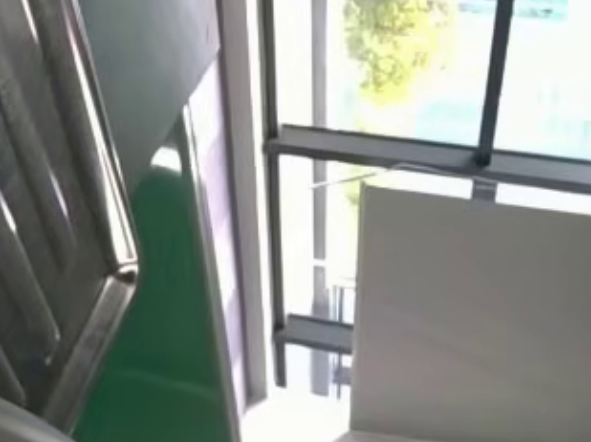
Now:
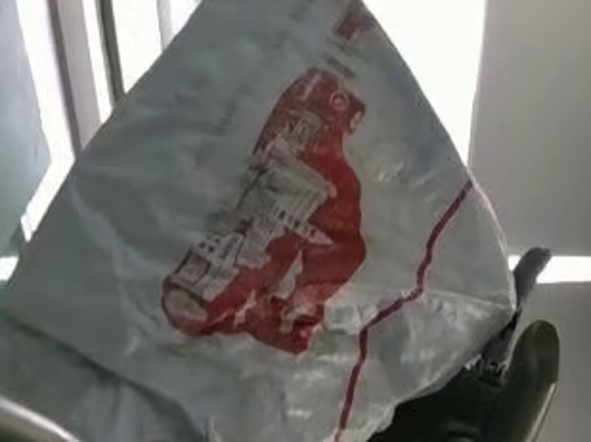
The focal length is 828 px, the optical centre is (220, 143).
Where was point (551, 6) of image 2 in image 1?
out of view
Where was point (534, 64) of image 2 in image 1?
out of view
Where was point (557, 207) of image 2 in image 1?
out of view
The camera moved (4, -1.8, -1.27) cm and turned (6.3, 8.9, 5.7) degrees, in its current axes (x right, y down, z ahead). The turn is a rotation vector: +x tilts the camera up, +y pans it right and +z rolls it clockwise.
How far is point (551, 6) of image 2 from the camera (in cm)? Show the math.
In image 1: out of view, so can't triangulate
Depth ~ 288.6 cm
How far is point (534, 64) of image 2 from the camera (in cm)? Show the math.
In image 1: out of view, so can't triangulate
Depth ~ 295.8 cm
